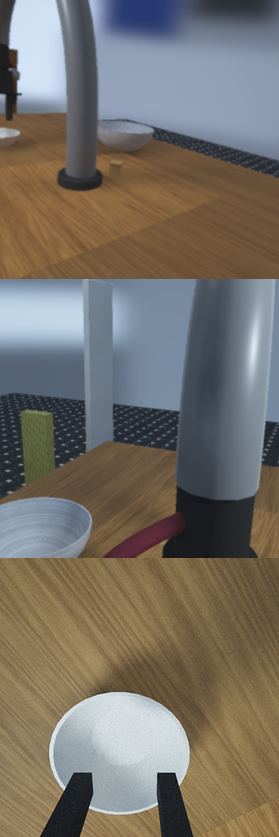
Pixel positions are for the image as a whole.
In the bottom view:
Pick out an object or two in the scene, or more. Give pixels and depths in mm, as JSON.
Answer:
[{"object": "bowl", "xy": [119, 750], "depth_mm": 191}]

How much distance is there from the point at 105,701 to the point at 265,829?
25.6cm

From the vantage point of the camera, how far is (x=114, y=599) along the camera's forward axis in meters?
0.156

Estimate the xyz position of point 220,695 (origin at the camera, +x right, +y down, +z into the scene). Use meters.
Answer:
(0.079, -0.002, 0.183)

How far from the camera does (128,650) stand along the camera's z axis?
168mm

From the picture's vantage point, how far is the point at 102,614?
0.159m

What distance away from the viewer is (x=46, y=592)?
153 mm

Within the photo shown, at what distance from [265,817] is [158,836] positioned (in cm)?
13.1

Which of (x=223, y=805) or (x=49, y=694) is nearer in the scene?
(x=49, y=694)

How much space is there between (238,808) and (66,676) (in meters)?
0.244

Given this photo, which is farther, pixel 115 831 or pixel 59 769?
pixel 115 831

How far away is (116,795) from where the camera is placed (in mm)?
181

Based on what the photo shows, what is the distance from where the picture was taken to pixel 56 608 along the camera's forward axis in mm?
157

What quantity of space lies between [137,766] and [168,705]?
2.79 inches

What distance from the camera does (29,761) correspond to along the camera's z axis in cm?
19.6

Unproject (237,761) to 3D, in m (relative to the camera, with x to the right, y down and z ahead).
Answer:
(0.106, 0.069, 0.204)

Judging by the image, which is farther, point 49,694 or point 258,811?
point 258,811

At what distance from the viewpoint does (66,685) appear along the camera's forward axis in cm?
17.5
